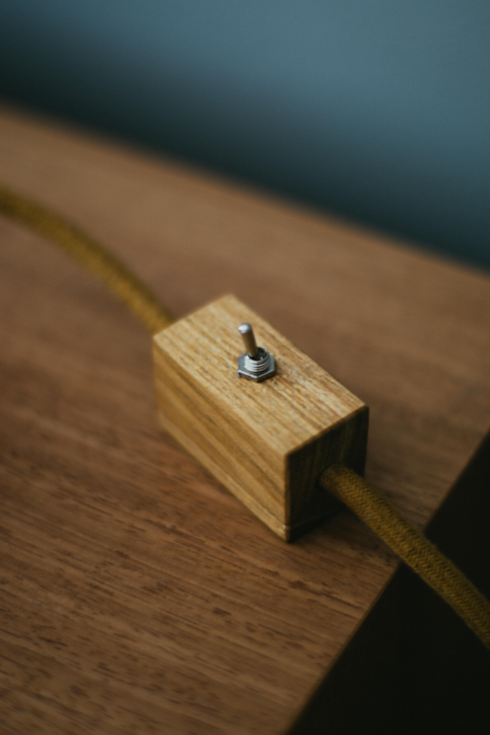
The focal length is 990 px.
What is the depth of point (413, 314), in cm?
28.3
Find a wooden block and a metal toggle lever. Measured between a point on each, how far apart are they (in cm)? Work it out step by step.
Wooden block: pixel (257, 414), depth ≈ 20.9 cm
Metal toggle lever: pixel (254, 358), depth ≈ 21.5 cm
Gap in the image plane ≈ 1.2 cm
Depth gap = 21.5 - 20.9 = 0.6 cm
Total distance = sqrt(gap in the image plane^2 + depth gap^2) = sqrt(1.2^2 + 0.6^2) = 1.3 cm
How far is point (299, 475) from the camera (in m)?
0.208
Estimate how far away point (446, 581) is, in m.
0.207
